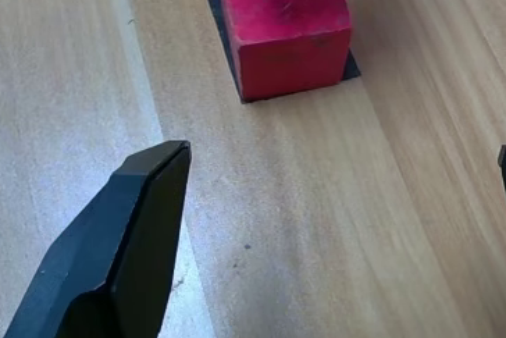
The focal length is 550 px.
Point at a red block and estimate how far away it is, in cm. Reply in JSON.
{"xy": [287, 17], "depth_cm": 18.2}
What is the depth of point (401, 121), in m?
0.212
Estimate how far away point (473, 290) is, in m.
0.187
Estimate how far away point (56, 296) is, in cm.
7.6
